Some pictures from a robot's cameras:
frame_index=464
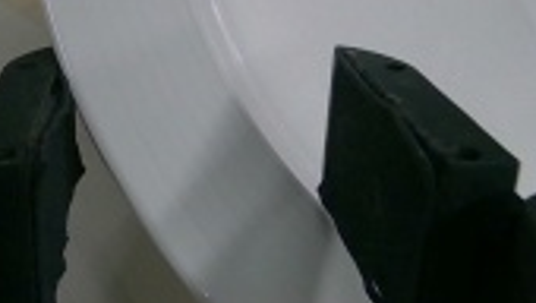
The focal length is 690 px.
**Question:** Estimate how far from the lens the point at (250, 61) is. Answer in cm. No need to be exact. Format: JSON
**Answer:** {"answer_cm": 14}

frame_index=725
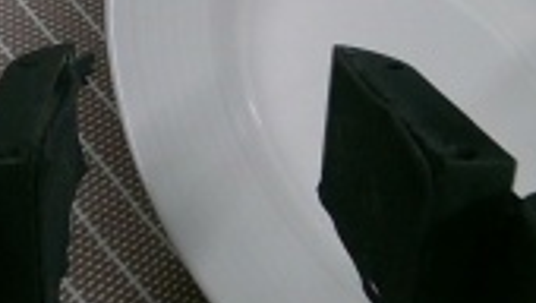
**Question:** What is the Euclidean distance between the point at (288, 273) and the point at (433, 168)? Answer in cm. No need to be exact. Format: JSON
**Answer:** {"answer_cm": 8}

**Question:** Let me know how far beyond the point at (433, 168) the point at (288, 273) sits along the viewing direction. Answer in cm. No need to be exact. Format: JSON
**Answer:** {"answer_cm": 8}

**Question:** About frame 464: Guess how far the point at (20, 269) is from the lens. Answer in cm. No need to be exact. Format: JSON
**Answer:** {"answer_cm": 7}

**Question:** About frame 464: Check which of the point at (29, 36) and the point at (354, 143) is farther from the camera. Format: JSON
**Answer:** {"answer": "point at (29, 36)"}

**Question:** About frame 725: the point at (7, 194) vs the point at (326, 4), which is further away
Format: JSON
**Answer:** {"answer": "point at (326, 4)"}

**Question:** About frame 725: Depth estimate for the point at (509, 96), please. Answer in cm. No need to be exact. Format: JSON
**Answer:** {"answer_cm": 24}

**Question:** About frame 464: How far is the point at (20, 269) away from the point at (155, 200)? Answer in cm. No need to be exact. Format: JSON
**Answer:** {"answer_cm": 2}

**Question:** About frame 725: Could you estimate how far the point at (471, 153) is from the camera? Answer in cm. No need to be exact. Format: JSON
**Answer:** {"answer_cm": 8}

